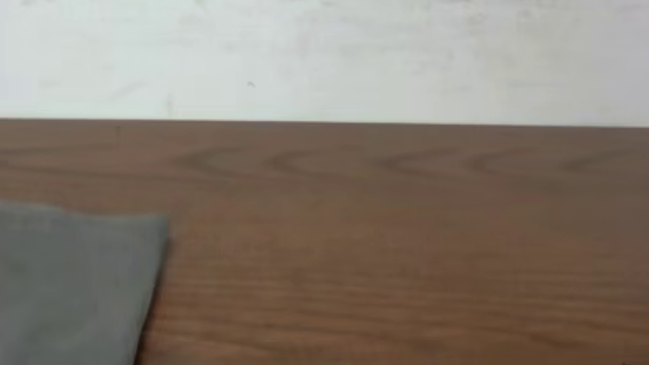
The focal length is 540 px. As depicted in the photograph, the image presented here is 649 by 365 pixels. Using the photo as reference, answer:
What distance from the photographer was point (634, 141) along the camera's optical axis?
655 mm

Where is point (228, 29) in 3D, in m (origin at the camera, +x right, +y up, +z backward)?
(-0.102, 0.160, -0.569)

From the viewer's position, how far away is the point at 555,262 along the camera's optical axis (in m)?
0.43

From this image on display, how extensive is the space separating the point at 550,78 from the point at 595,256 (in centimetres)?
27.4

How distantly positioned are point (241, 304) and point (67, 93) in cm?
36.5

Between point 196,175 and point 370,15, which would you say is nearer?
point 196,175

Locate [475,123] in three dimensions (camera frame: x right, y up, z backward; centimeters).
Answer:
(17.7, 6.9, -66.4)

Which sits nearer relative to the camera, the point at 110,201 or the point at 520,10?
the point at 110,201

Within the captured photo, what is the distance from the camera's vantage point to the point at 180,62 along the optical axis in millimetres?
578

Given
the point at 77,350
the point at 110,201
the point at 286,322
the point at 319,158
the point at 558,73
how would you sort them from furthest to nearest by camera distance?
the point at 558,73, the point at 319,158, the point at 110,201, the point at 286,322, the point at 77,350

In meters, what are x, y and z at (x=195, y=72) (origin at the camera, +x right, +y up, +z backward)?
(-0.142, 0.120, -0.586)

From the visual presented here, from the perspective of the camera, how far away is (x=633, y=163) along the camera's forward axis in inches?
23.79

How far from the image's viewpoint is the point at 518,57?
0.63m

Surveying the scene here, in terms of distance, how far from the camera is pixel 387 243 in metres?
0.43

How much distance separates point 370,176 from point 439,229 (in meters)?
0.10

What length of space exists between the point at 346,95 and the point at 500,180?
0.633 ft

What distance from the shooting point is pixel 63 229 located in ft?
1.12

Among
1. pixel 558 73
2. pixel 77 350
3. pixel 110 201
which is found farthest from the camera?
pixel 558 73

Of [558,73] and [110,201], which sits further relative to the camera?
[558,73]

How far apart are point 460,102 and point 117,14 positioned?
1.282 feet

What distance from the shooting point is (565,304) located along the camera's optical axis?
0.39 m

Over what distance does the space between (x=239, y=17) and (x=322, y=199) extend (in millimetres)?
222

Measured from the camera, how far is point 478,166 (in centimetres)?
56.7
